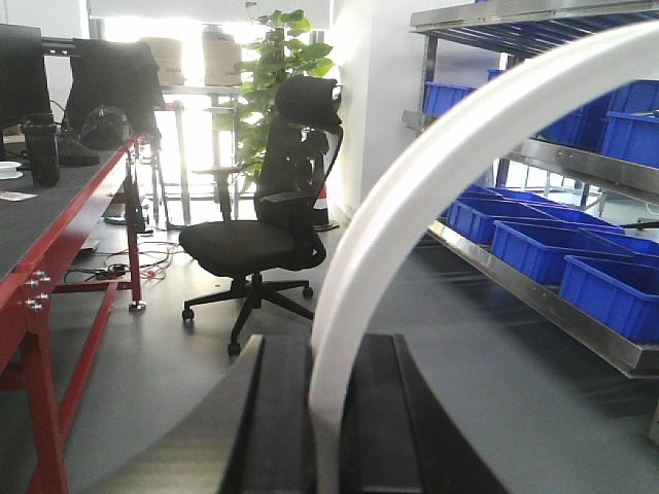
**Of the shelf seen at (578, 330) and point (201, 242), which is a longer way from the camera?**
point (201, 242)

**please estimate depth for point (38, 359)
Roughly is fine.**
approximately 102 cm

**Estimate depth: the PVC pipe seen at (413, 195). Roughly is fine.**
approximately 8 cm

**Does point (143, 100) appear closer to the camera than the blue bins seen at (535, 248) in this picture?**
no

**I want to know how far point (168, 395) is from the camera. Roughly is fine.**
approximately 184 cm

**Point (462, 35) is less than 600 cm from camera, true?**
yes

